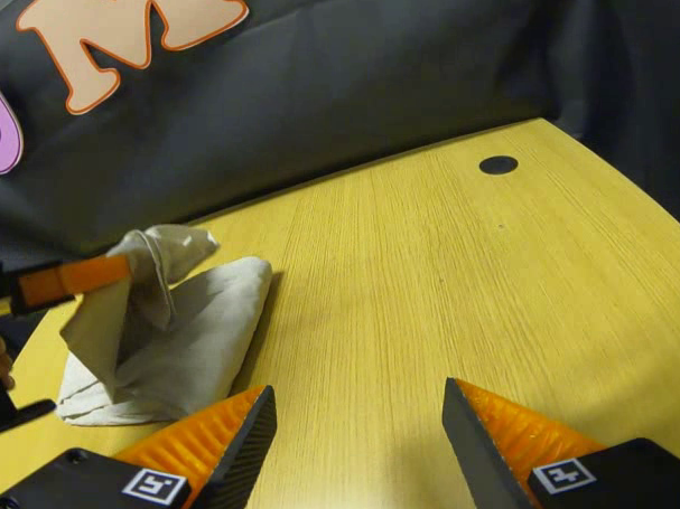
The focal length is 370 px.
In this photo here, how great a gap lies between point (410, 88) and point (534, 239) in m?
0.352

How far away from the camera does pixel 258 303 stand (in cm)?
39.2

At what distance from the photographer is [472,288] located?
0.318 metres

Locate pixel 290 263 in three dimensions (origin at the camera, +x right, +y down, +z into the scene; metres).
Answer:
(-0.064, 0.013, 0.462)

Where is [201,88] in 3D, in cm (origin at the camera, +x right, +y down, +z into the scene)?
(-23.3, -30.9, 50.5)

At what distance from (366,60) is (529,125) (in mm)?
314

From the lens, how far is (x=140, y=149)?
0.566 metres

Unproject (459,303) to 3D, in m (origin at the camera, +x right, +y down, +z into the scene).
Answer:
(0.109, 0.051, 0.311)

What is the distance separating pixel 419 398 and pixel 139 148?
2.091ft

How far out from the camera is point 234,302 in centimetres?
38.2

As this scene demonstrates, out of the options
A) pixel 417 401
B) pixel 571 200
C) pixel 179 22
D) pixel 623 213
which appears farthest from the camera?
pixel 179 22

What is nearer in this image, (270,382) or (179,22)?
(270,382)

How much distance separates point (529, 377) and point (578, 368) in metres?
0.039

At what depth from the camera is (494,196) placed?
1.364ft

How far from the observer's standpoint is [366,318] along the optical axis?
0.341 meters

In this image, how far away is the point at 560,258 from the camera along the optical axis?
0.973ft

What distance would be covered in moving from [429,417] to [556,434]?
0.523ft

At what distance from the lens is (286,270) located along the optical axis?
45.3cm

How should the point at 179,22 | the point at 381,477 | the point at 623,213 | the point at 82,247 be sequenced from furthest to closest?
the point at 82,247
the point at 179,22
the point at 623,213
the point at 381,477

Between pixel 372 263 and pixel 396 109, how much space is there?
317 millimetres

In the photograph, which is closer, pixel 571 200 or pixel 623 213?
pixel 623 213

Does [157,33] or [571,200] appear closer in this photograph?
[571,200]

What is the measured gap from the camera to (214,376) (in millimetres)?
305
